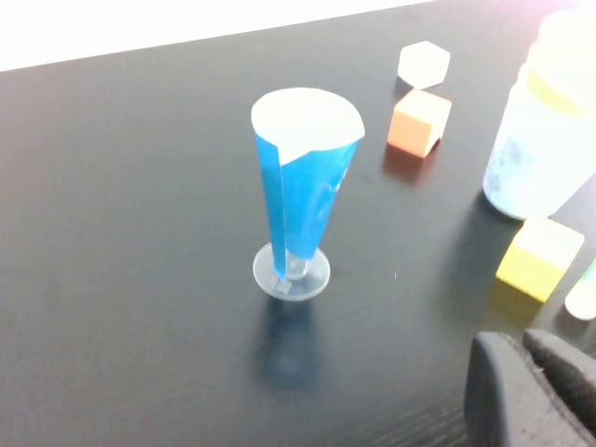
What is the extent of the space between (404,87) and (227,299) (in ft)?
1.061

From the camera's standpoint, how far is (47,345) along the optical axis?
0.340 meters

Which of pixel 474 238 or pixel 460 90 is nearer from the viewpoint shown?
pixel 474 238

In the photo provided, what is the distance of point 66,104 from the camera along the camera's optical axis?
518 mm

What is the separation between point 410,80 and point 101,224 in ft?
1.137

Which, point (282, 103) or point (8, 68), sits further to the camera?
point (8, 68)

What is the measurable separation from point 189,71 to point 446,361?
15.20 inches

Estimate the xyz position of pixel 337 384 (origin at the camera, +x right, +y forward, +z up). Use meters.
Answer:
(0.022, 0.335, -0.091)

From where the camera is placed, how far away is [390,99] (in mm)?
565

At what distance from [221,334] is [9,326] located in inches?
5.03

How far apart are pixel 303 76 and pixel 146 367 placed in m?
0.357

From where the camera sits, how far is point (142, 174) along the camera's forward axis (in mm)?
457

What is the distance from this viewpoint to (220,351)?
345mm

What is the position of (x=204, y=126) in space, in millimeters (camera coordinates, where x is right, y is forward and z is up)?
(-86, 511, 93)

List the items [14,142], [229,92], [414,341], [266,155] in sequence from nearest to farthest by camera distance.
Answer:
[266,155] < [414,341] < [14,142] < [229,92]

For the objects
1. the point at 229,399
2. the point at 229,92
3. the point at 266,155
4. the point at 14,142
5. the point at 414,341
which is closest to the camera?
the point at 266,155

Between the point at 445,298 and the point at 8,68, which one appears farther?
the point at 8,68

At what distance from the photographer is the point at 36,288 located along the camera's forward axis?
369 mm

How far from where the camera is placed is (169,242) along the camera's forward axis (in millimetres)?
406

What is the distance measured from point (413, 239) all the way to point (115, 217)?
0.222 m

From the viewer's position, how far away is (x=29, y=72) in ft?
1.810

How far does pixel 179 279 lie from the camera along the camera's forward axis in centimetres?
38.2

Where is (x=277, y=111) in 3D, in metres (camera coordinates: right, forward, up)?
(-0.012, 0.300, 0.063)
